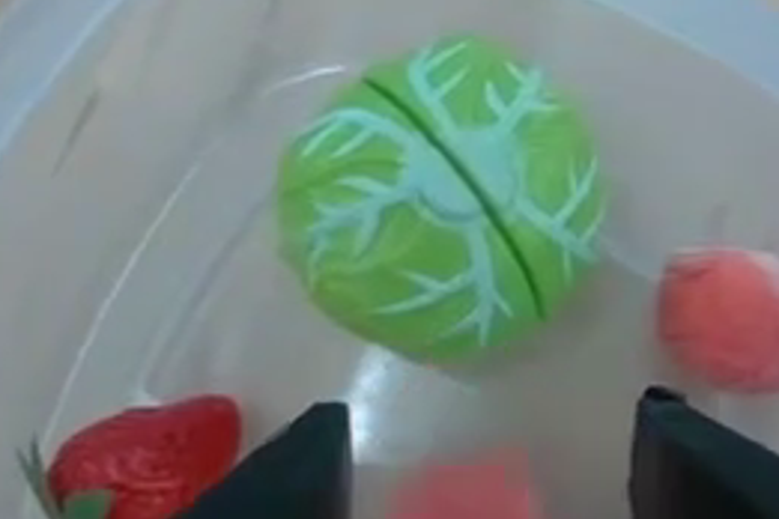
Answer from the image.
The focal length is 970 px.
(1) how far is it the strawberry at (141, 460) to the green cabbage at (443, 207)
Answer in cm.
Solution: 6.5 cm
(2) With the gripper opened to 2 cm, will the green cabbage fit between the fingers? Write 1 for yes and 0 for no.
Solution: 0
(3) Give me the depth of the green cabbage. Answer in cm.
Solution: 13.8 cm
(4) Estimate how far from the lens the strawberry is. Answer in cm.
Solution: 15.6 cm
